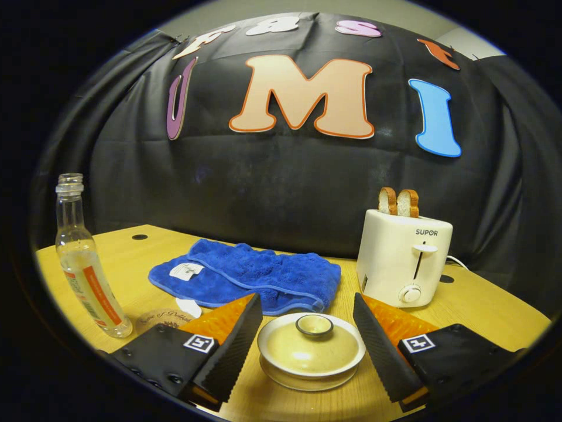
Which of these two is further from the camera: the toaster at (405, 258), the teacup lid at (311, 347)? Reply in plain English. Of the toaster at (405, 258) and the teacup lid at (311, 347), the more distant from the viewpoint is the toaster.
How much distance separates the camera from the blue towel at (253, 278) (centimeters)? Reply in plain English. The range from the camera to the blue towel at (253, 278) is 30.3 centimeters.
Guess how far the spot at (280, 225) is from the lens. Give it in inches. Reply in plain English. The spot at (280, 225) has a depth from the camera of 20.0 inches.
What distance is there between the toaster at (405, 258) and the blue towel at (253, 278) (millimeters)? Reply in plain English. The real-world distance between the toaster at (405, 258) and the blue towel at (253, 278) is approximately 251 millimeters.
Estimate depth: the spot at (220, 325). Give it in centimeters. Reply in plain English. The spot at (220, 325) is at a depth of 9.1 centimeters.
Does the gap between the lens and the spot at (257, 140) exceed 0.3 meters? yes
